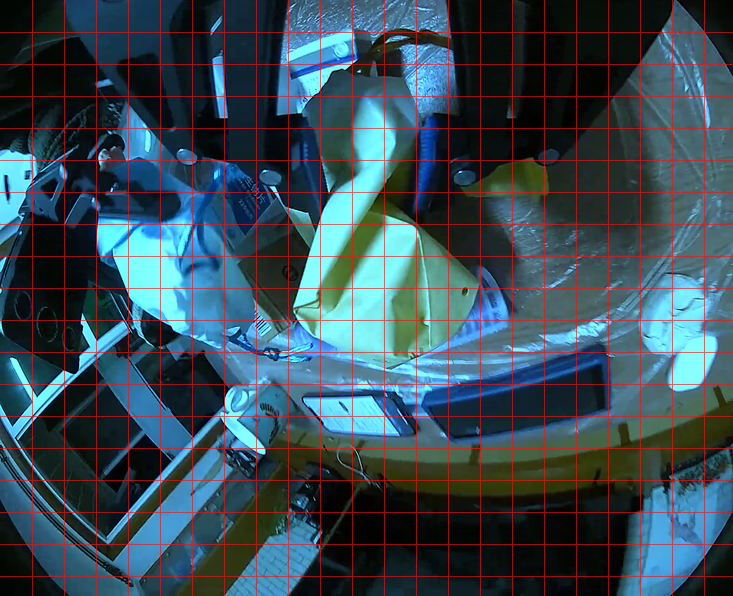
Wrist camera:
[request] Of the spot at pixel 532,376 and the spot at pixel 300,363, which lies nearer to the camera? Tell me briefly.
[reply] The closer one is the spot at pixel 532,376.
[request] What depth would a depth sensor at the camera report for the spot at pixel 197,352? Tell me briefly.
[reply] The spot at pixel 197,352 sits about 106 in away.
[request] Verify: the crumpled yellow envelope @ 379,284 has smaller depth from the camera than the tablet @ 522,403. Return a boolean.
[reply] true
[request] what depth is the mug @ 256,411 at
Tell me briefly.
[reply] Somewhere near 13 in.
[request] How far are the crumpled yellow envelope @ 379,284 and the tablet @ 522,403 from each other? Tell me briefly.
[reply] The distance is about 7 in.
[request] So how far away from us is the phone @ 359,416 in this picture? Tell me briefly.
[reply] 12 in from the camera.
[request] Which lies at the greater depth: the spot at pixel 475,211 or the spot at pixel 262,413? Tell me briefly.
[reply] The spot at pixel 262,413, I'd say.
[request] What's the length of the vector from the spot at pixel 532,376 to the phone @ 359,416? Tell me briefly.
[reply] About 8 in apart.
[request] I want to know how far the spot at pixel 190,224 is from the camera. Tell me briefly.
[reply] The camera is 3 in from the spot at pixel 190,224.
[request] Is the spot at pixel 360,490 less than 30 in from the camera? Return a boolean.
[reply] false
